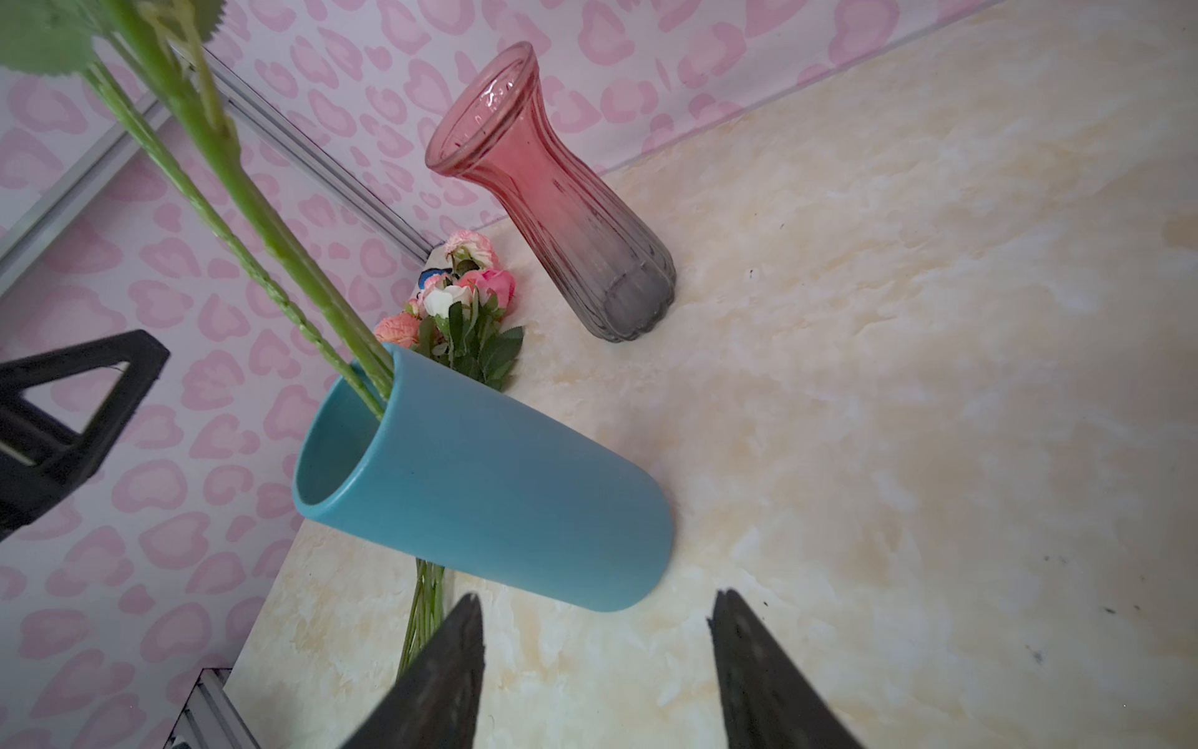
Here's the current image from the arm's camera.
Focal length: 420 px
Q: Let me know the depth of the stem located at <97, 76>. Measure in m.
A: 0.141 m
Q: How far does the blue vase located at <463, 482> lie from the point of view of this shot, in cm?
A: 17.2 cm
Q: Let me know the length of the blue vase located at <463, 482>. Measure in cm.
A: 21.8 cm
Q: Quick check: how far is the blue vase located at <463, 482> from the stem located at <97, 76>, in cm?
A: 18.0 cm
